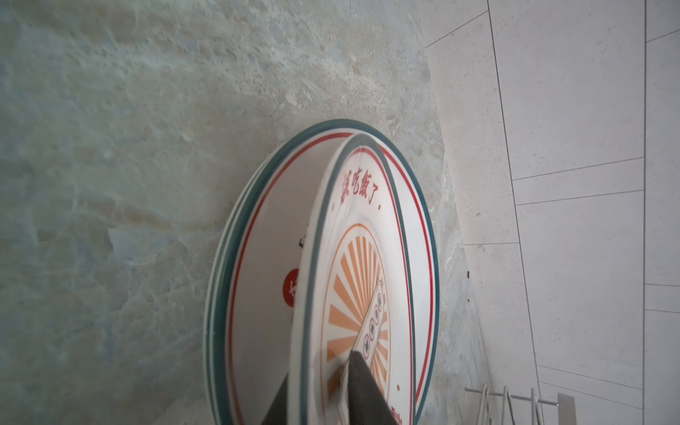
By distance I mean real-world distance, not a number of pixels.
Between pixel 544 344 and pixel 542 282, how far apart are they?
118mm

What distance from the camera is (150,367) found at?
8.8 cm

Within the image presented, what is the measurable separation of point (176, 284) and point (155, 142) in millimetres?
54

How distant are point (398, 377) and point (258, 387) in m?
0.114

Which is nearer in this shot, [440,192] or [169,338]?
[169,338]

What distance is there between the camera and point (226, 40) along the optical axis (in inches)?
4.65

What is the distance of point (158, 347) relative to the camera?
0.090 meters

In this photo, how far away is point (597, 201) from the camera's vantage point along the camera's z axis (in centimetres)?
31.0

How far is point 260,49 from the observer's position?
13.2 centimetres

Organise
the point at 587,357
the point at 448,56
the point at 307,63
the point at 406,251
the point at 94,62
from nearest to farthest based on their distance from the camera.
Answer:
the point at 94,62
the point at 307,63
the point at 406,251
the point at 448,56
the point at 587,357

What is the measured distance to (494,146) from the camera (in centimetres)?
35.3

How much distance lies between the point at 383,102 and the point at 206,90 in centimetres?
17.2

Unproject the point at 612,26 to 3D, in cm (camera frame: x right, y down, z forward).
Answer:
(30.2, -19.9, 25.3)

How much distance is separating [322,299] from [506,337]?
0.522m

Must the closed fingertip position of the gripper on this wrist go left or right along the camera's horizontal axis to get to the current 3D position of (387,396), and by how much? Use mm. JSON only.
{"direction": "right", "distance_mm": 40}

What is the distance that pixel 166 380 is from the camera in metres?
0.091

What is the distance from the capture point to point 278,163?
97mm

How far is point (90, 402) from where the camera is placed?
76 mm

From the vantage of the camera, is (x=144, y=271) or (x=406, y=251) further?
(x=406, y=251)

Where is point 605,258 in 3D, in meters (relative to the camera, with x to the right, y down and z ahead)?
(0.382, 0.040, 0.326)

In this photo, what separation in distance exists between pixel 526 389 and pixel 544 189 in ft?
1.263

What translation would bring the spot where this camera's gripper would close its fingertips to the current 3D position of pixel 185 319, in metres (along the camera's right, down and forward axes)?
(-0.057, -0.015, 0.003)

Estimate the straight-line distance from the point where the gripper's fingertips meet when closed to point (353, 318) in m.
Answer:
0.031

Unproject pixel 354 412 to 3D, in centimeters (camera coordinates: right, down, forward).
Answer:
(0.7, 4.9, 6.7)

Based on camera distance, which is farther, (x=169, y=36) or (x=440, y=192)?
(x=440, y=192)

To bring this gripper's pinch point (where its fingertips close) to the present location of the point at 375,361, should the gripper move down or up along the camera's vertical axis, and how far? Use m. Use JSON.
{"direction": "down", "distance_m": 0.025}

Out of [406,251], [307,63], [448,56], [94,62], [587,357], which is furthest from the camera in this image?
[587,357]
